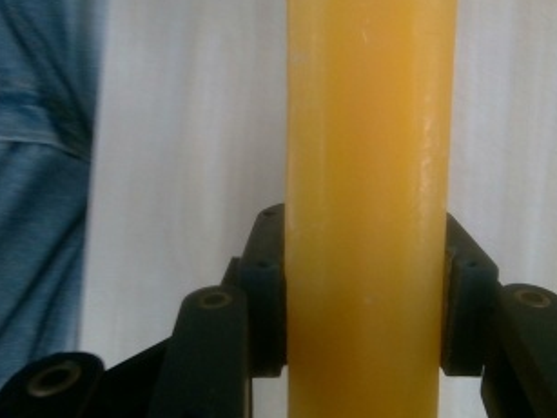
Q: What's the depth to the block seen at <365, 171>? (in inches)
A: 2.8 inches.
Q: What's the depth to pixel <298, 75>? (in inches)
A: 2.8 inches.
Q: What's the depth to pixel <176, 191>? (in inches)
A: 8.3 inches.
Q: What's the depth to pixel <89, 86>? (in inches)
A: 10.0 inches.
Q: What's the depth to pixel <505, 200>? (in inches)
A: 7.4 inches.
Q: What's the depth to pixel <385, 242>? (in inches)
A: 2.8 inches.
